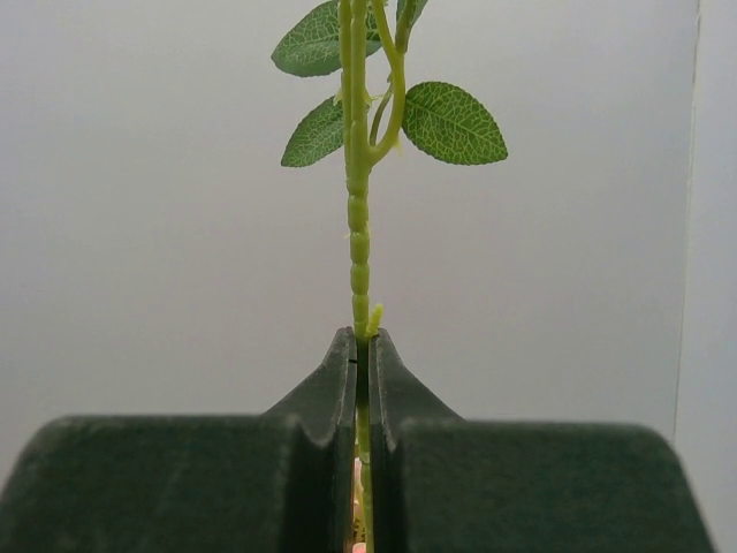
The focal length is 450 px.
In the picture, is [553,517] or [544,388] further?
[544,388]

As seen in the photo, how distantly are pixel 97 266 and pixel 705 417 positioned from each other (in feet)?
2.163

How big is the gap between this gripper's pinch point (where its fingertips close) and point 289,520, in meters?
0.114

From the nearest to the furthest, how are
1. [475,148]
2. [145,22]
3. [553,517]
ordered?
[553,517]
[475,148]
[145,22]

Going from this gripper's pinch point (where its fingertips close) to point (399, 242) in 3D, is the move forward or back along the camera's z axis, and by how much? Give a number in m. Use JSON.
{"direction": "forward", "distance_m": 0.337}

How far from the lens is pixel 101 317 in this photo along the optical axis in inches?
19.85

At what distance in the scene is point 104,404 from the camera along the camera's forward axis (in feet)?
1.693

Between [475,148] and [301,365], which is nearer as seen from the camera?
[475,148]

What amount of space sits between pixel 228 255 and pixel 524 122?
0.343 meters

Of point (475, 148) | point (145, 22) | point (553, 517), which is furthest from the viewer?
point (145, 22)

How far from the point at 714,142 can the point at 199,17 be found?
527 mm

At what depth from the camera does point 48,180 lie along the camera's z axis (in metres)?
0.481

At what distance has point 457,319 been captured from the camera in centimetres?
49.6

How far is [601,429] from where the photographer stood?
34 millimetres

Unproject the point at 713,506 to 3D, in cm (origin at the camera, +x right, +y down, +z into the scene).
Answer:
(33.8, 22.1, 44.0)

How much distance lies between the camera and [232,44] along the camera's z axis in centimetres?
45.6

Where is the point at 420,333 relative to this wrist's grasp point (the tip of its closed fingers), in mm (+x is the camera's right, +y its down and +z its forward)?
(59, 38, 350)

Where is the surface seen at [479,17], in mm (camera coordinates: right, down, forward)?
(112, -266, 452)

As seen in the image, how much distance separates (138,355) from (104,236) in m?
0.137

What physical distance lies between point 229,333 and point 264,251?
0.101 meters

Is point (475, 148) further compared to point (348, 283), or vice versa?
point (348, 283)

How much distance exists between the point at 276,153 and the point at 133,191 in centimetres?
16.2

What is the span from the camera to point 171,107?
46.9 centimetres

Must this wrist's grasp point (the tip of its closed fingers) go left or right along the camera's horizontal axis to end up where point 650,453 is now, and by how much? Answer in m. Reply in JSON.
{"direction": "right", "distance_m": 0.022}

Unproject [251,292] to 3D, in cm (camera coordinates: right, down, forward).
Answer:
(-12.9, 1.1, 49.8)

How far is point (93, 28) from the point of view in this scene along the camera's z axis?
450mm

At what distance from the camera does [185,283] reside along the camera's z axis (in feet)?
1.634
